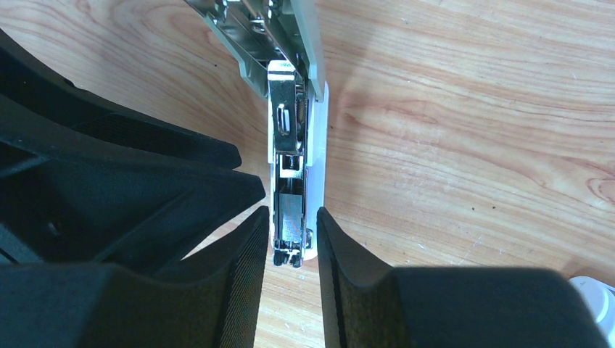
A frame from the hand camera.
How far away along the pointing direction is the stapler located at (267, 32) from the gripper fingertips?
0.3 in.
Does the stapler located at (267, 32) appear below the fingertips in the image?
No.
